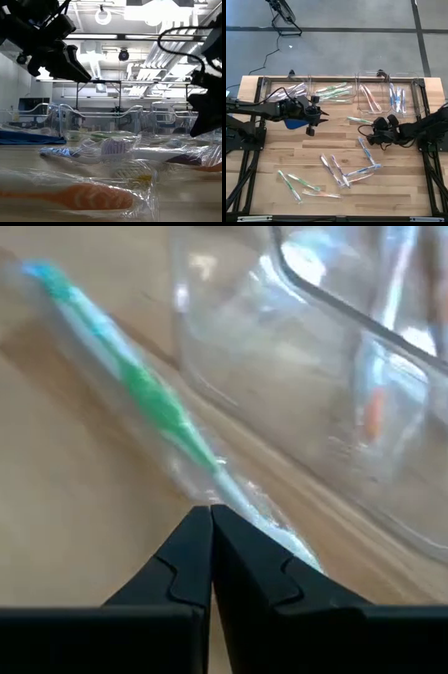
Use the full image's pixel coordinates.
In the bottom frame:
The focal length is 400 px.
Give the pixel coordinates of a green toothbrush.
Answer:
(132,383)

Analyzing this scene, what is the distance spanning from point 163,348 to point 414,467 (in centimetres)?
11.0

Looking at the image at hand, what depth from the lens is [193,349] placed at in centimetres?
17.4

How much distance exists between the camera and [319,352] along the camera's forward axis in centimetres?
18.4

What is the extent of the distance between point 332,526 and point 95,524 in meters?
0.081

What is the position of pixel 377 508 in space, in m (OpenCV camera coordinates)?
(0.054, 0.021, 0.150)

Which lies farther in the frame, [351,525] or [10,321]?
[10,321]

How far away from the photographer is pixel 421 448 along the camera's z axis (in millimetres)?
165

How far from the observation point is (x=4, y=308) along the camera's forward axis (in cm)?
17.1

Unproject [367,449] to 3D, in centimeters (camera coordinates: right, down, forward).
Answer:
(5.4, 0.0, 16.1)

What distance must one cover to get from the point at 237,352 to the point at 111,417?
6.2 centimetres

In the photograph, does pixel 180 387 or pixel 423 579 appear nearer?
pixel 423 579

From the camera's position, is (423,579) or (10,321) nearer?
(423,579)

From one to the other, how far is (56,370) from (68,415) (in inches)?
0.90

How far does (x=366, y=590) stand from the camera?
0.442 ft

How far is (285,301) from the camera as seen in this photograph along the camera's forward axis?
0.198m

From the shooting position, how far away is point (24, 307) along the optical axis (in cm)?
17.3

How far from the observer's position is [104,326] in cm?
16.4
